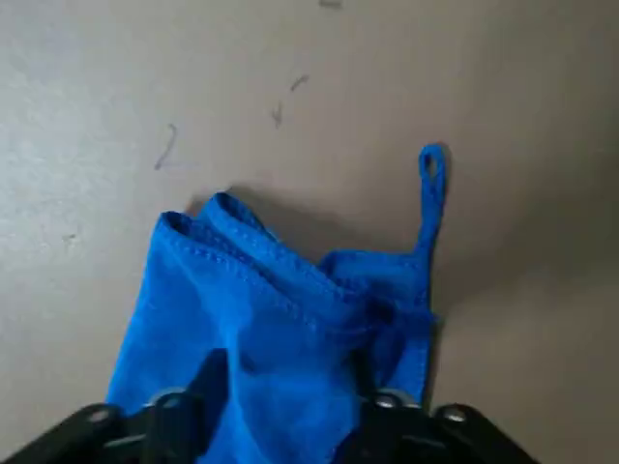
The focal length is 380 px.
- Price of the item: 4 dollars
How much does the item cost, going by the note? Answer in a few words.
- 4 dollars
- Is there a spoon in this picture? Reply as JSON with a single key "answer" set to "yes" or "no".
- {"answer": "no"}
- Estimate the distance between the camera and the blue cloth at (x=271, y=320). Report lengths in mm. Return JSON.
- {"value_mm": 142}
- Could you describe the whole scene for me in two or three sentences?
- A crumpled blue cloth with stitched edges and a small hanging loop lies on a plain beige-grey surface. Two dark gripper fingers reach in from the bottom of the view, over the cloth. The surface has a few small dark marks on it, and shadows fall toward the right side.
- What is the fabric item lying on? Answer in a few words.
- A plain beige-grey surface
